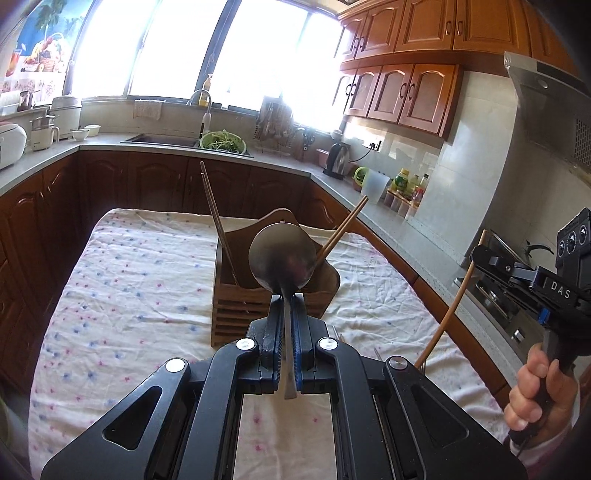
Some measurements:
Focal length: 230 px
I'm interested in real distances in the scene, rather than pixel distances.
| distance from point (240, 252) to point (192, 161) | 1.040 m. |
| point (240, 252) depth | 0.283 m. |
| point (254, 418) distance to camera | 0.208 m. |
